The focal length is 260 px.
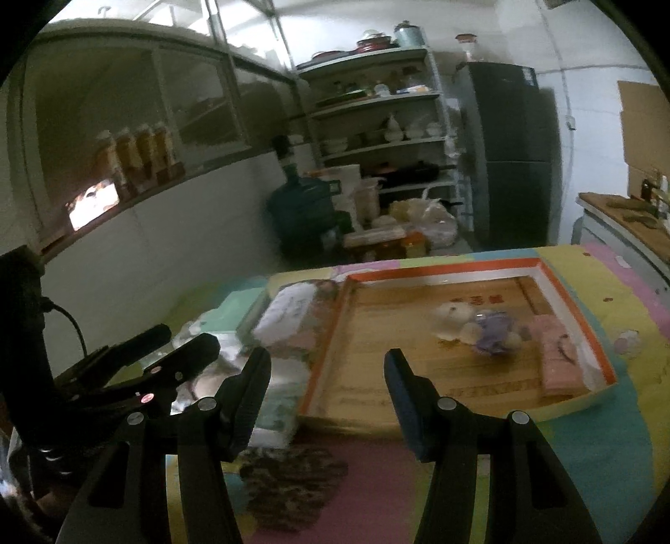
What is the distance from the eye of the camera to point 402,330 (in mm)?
292

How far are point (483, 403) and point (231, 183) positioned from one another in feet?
2.959

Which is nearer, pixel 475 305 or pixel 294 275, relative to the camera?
pixel 475 305

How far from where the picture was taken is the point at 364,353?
0.914 ft

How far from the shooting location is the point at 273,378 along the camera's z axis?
24.9 centimetres

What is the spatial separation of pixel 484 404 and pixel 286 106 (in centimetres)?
204.9

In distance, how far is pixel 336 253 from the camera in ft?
3.481

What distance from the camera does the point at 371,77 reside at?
157.2 cm

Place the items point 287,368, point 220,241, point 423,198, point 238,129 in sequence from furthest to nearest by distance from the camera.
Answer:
1. point 423,198
2. point 238,129
3. point 220,241
4. point 287,368

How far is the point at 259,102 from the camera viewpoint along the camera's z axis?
1193mm

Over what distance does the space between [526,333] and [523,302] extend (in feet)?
0.181

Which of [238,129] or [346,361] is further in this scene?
[238,129]

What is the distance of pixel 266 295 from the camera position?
0.333m

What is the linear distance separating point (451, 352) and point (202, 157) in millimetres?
804

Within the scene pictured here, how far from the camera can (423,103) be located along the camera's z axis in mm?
1567

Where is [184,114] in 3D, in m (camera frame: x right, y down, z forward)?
(-0.512, -0.603, 0.651)

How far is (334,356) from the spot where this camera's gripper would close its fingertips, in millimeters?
161

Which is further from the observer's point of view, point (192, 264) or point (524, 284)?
point (192, 264)

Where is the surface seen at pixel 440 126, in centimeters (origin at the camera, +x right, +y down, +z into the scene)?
(80.2, -116.4, 148.9)

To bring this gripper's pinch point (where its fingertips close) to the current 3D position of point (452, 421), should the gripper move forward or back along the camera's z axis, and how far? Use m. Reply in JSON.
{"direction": "back", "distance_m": 0.064}

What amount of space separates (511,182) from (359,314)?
5.895 feet

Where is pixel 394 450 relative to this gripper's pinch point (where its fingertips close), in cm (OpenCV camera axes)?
(5.2, 10.0, 4.9)

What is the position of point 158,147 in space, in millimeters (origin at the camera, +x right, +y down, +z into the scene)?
(-435, -351, 475)

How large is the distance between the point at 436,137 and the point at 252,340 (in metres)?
1.886

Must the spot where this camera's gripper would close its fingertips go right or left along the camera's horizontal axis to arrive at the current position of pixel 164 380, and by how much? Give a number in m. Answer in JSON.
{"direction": "left", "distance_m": 0.085}

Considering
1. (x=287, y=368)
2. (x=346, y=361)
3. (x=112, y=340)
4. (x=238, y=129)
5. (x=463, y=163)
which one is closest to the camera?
(x=287, y=368)

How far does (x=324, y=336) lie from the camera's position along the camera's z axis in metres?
0.271
